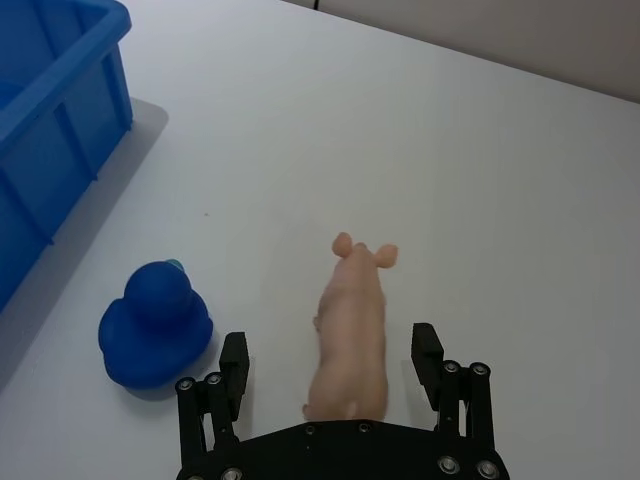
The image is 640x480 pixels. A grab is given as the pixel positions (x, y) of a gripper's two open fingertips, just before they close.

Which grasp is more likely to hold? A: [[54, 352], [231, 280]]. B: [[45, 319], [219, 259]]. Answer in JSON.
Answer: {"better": "A", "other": "slips"}

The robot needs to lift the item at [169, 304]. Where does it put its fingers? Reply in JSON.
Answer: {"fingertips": [[59, 366], [240, 301]]}

